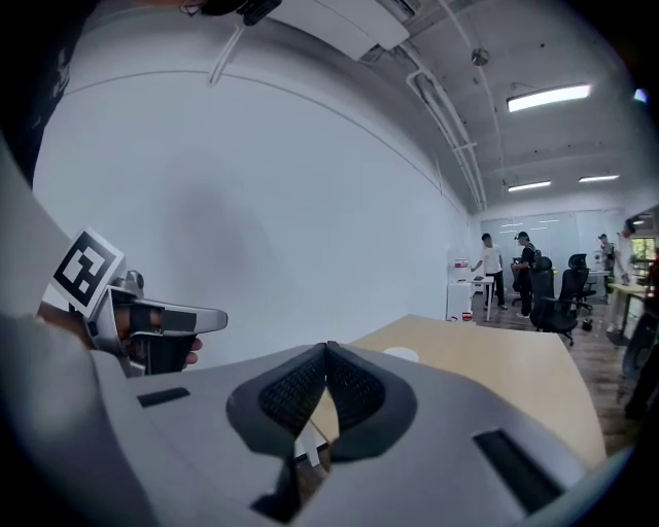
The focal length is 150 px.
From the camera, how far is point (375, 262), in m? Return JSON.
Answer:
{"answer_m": 0.856}
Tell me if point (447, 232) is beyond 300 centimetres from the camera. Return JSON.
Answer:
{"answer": false}
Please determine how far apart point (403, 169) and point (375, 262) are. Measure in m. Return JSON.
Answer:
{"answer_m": 0.931}
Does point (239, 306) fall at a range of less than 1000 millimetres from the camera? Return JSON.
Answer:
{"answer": true}
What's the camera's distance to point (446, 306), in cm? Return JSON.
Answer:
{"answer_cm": 166.2}
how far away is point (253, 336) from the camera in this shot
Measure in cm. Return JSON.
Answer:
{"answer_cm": 48.6}
